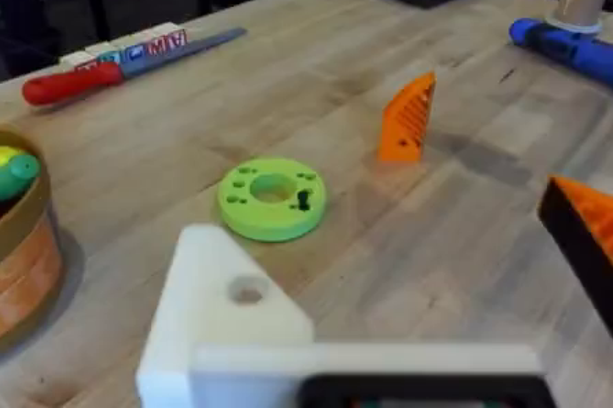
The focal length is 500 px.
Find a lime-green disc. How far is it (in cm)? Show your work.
Position in the image: (271, 188)
Edge pixels: (219, 199), (326, 199)
Apparent size = 326 - 219 = 107 px
Actual size ≈ 8.6 cm
Depth = focal length · actual size / apparent size = 500 · 8.6 / 107 = 40.2 cm
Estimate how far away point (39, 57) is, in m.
1.446
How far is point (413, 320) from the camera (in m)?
0.338
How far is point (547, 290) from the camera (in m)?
0.364
